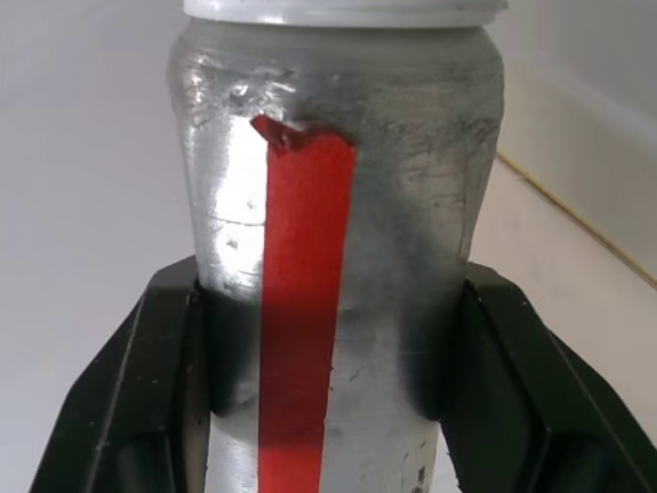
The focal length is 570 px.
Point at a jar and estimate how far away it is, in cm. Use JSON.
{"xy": [337, 70], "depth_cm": 6.0}
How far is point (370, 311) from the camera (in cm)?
7.1
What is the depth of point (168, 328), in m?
0.074
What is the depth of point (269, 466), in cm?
8.6
